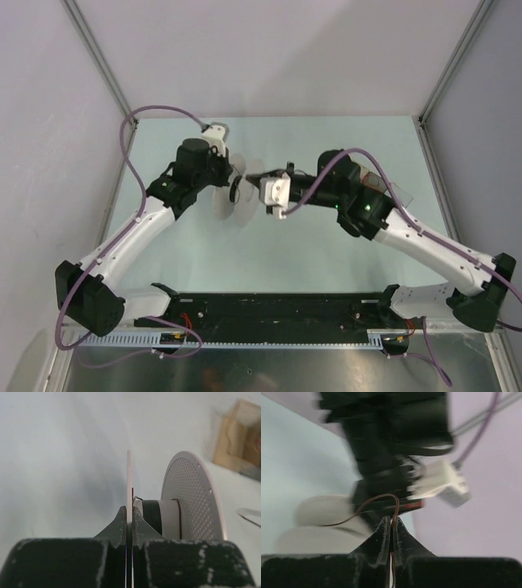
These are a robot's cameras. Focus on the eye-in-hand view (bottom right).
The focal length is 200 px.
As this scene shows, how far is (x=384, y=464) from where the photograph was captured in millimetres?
232

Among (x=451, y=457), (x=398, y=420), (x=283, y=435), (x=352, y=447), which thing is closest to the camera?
(x=398, y=420)

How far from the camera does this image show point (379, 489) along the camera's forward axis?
0.825 feet

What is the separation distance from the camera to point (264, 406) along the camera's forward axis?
552mm

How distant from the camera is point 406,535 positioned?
0.338 ft

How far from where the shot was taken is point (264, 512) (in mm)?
433

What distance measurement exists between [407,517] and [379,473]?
0.598 meters

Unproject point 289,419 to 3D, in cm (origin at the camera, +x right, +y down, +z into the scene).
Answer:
(-30.7, -21.1, 59.3)

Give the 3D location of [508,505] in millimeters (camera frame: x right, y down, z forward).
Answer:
(370, 50, 605)

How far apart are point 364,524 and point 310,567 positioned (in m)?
0.265

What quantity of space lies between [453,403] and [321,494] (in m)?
0.554

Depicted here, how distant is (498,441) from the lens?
27.34 inches

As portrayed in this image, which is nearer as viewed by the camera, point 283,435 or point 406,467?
point 406,467

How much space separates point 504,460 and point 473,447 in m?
0.135

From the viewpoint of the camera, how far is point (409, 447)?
204mm

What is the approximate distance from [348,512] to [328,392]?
0.528ft

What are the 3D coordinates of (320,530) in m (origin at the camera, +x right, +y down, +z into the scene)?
(-0.100, 0.057, 0.271)

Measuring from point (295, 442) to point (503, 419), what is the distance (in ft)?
2.322

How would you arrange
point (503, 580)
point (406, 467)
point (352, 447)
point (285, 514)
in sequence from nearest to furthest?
point (503, 580) → point (352, 447) → point (406, 467) → point (285, 514)

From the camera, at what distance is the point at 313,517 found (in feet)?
1.027

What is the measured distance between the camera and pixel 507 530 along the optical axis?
0.584 metres

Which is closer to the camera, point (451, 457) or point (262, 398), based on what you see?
point (262, 398)

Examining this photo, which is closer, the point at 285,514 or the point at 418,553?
the point at 418,553
